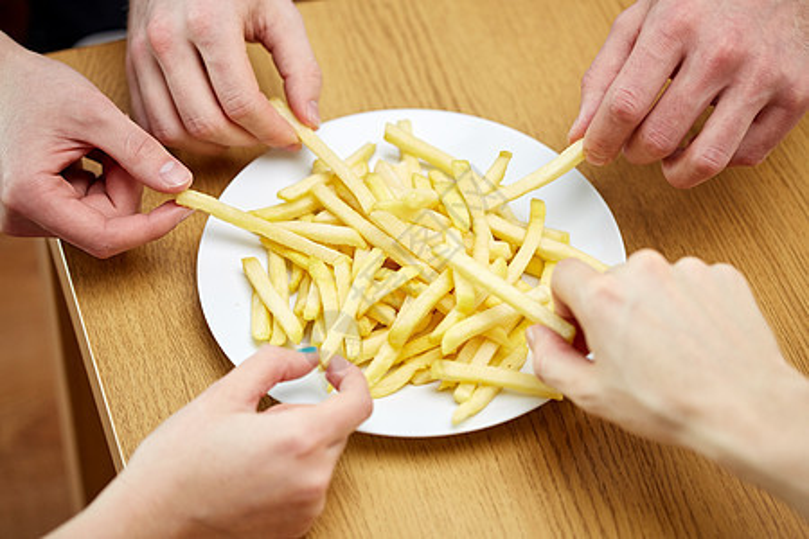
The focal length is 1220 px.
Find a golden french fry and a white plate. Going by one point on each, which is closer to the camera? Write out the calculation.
Golden french fry: at (256, 225), depth ≈ 71.3 cm
White plate: at (346, 139), depth ≈ 79.7 cm
Comparison: 71.3 < 79.7
Closer to the camera: golden french fry
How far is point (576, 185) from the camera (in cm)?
76.6
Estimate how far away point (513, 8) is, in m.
0.908
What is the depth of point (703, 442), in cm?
58.1
